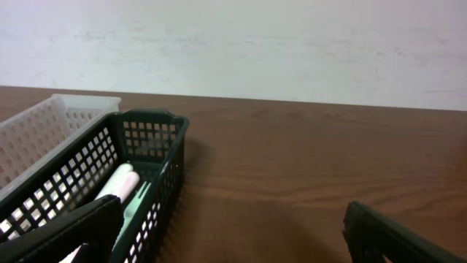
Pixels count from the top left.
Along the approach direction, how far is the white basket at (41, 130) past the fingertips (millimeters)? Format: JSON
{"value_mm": 251}

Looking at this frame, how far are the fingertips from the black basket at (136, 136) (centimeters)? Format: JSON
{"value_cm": 31.5}

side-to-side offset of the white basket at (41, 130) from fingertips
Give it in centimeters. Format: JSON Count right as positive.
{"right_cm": -29.1}

